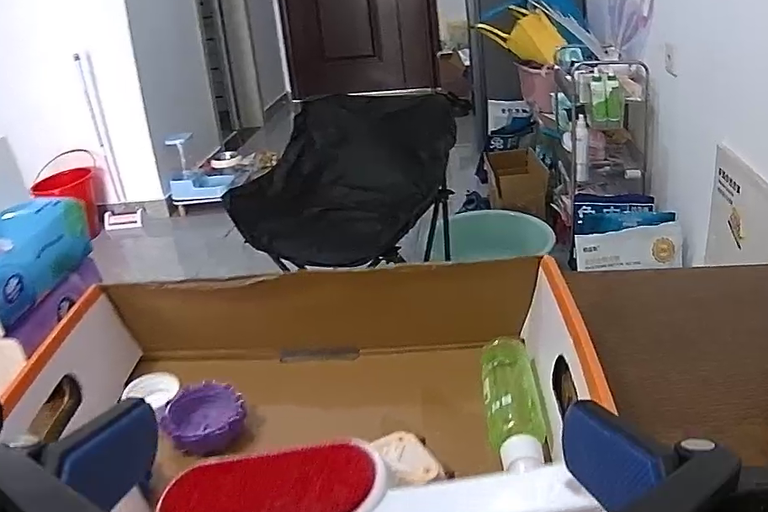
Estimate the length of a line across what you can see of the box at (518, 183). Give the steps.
Actual span ≈ 20.7 cm
Endpoints: (489, 183), (548, 183)
Span in pixels = 548 − 489 = 59 px
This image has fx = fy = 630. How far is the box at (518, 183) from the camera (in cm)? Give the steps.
Distance from the camera = focal length × actual span ÷ span in pixels = 630 × 20.7 ÷ 59 = 221.0 cm
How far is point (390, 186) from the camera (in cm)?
163.2
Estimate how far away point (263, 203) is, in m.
1.603
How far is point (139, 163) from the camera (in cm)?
275.9
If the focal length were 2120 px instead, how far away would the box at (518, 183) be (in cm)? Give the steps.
Distance from the camera = focal length × actual span ÷ span in pixels = 2120 × 20.7 ÷ 59 = 743.8 cm
